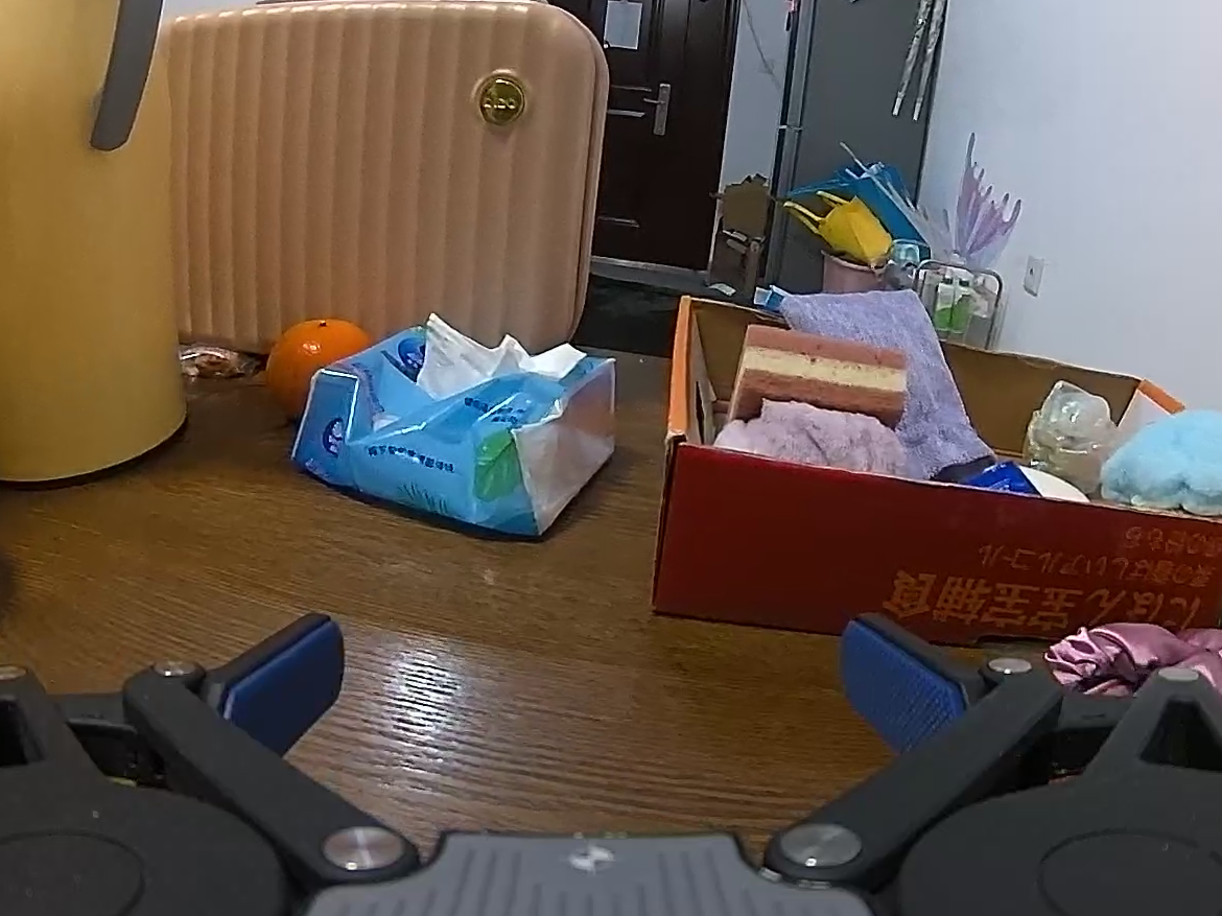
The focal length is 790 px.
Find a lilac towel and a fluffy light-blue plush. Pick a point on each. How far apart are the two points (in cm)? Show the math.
Lilac towel: pixel (793, 431), depth ≈ 29.4 cm
Fluffy light-blue plush: pixel (1193, 460), depth ≈ 28.2 cm
Difference in the image plane ≈ 19.9 cm
Depth difference = 29.4 - 28.2 = 1.2 cm
Distance = √(difference in the image plane² + depth difference²) = √(19.9² + 1.2²) = 19.9 cm
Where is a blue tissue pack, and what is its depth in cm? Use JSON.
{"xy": [496, 454], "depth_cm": 32.0}
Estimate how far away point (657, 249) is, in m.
4.659
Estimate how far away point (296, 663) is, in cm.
11.6
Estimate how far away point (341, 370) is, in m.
0.341
